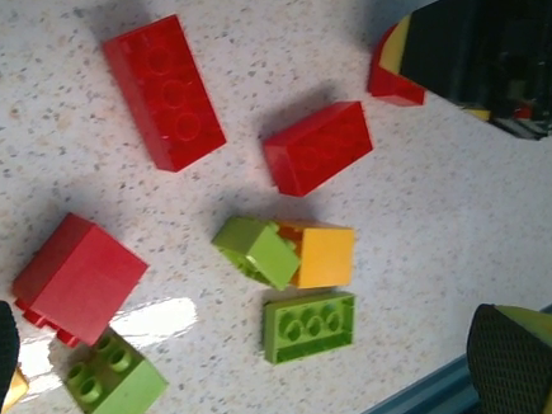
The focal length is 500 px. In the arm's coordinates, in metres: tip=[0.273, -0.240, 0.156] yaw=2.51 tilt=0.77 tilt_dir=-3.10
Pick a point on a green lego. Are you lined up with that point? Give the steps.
Green lego: at (116, 386)
Going straight down, the gripper lands at: (38, 223)
Gap right in the picture ~ 0.021 m
Gap up in the picture ~ -0.065 m
Picture right, in the arm's axes = (cos(yaw), sin(yaw)) = (cos(2.51), sin(2.51)) = (-0.807, 0.590)
Picture up, in the arm's axes = (-sin(yaw), cos(yaw)) = (-0.590, -0.807)
Move = gap right * picture right + gap up * picture up = 0.021 * (-0.807, 0.590) + (-0.065) * (-0.590, -0.807) = (0.021, 0.065) m
Target = tip + move = (0.273, -0.240) + (0.021, 0.065) = (0.294, -0.175) m
Length of the move = sqrt(0.021**2 + 0.065**2) = 0.068 m
Lined up (within 0.02 m)? 0.068 >= 0.02, so no
